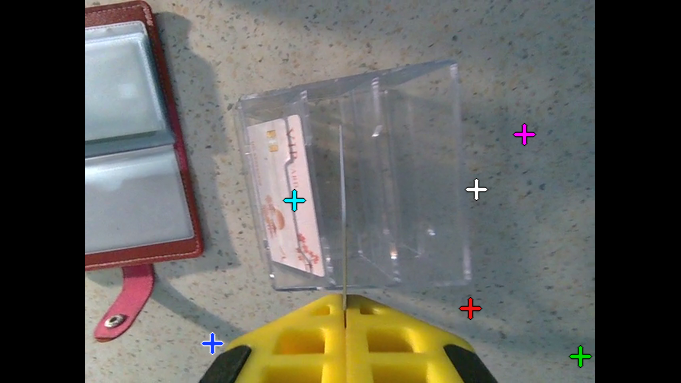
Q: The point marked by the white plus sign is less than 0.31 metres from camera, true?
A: yes
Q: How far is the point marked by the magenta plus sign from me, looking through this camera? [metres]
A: 0.196 metres
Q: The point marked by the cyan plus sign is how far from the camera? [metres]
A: 0.169 metres
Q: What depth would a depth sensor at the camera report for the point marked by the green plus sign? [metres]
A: 0.225 metres
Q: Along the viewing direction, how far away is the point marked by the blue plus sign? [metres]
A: 0.227 metres
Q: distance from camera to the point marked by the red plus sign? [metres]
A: 0.219 metres
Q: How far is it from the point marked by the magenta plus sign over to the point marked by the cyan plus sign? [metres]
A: 0.150 metres
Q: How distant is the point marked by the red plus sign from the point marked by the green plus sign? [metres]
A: 0.091 metres
